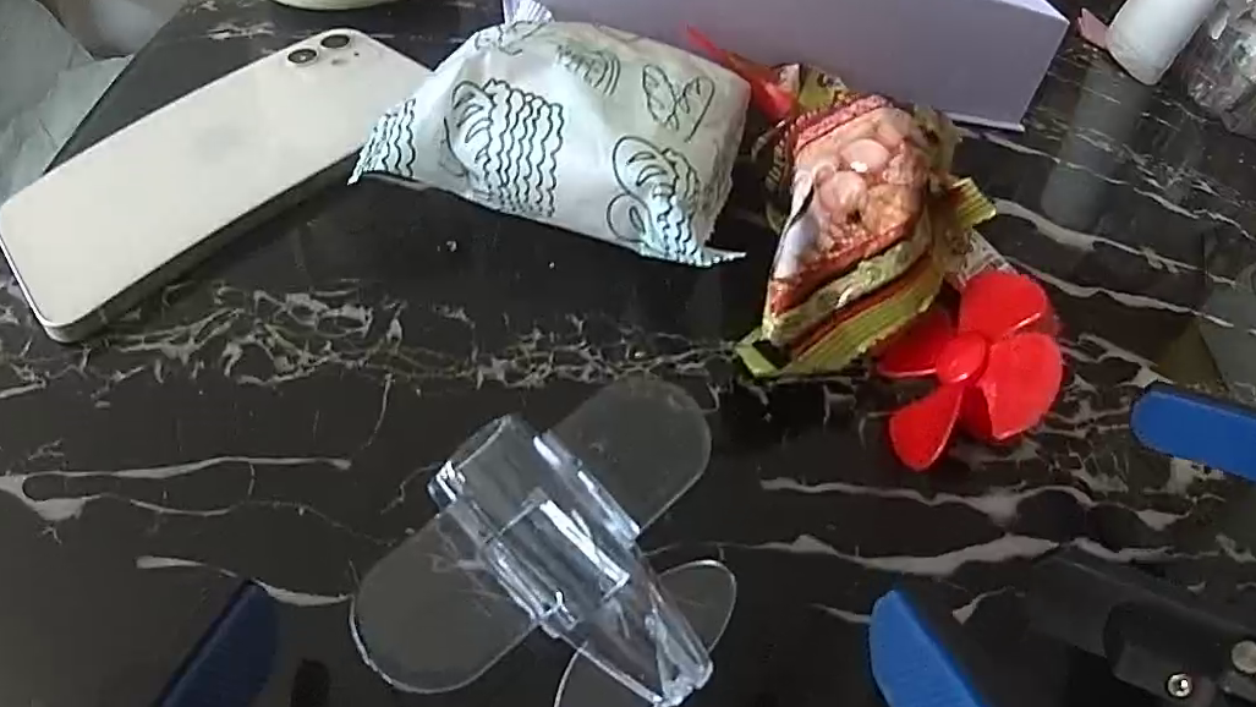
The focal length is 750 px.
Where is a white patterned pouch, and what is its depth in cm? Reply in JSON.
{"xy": [565, 131], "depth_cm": 17.1}
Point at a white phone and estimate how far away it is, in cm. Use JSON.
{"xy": [198, 180], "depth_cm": 19.1}
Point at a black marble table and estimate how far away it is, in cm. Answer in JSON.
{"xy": [308, 363], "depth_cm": 16.7}
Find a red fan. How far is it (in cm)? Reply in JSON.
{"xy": [969, 376], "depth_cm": 15.4}
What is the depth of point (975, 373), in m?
0.154
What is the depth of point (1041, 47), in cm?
24.9
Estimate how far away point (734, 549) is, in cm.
15.1
